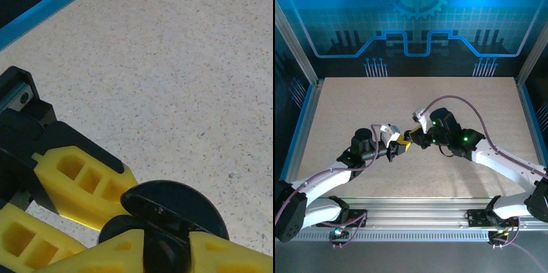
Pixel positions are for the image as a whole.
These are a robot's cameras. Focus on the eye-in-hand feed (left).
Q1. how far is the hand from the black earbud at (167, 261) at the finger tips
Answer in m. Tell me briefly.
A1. The distance separating the black earbud at (167, 261) from the fingertips is 0.006 m.

